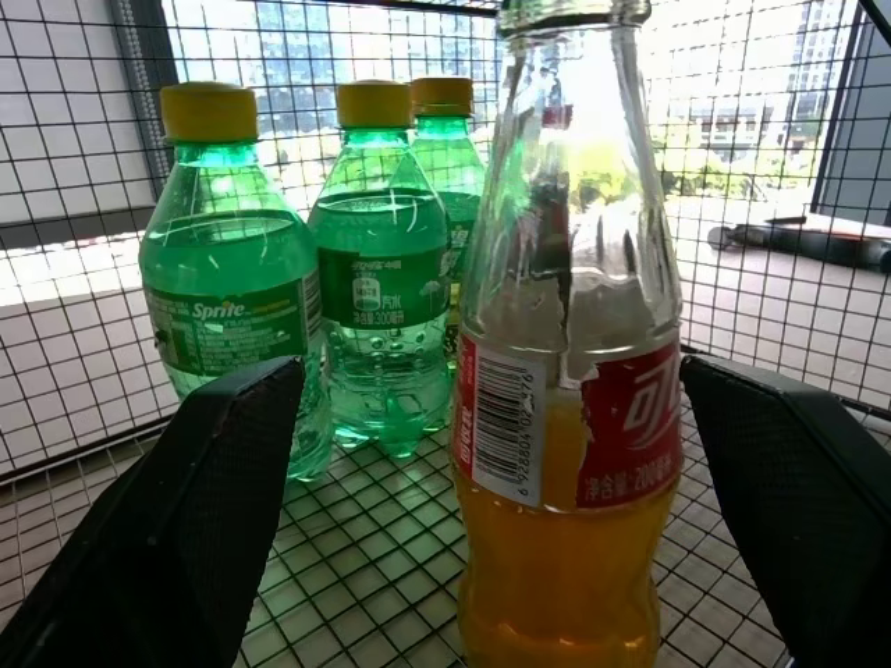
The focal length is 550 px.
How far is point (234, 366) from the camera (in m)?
0.192
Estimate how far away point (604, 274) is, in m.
0.106
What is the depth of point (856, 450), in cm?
6.3
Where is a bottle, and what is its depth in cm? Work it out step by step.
Location: (227, 253)
Edge pixels: (143, 290), (316, 275)
Span in pixels = √((316 - 143)² + (290 - 275)²) = 174 px
Physical span ≈ 6.0 cm
Distance = focal length × physical span / span in pixels = 550 × 6.0 / 174 = 19.0 cm
